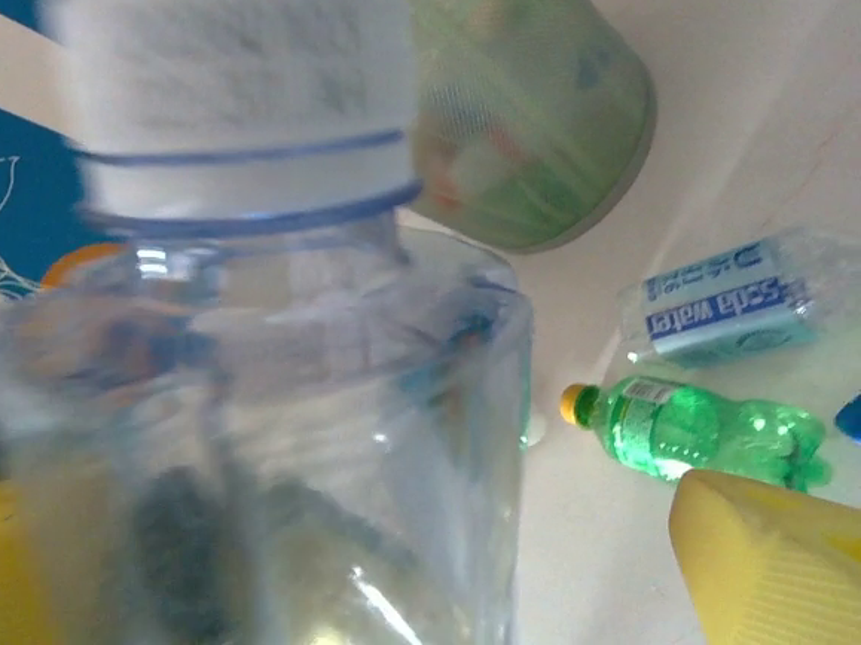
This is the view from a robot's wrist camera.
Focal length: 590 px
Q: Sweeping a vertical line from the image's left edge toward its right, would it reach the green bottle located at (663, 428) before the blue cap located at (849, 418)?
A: yes
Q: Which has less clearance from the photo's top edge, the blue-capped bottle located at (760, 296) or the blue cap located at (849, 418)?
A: the blue-capped bottle
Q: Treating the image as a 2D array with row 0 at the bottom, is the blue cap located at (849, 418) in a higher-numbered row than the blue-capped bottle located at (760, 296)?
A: no
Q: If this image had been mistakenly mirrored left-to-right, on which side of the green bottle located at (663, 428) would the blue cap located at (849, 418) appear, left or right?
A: left
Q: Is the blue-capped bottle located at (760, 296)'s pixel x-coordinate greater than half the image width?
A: yes
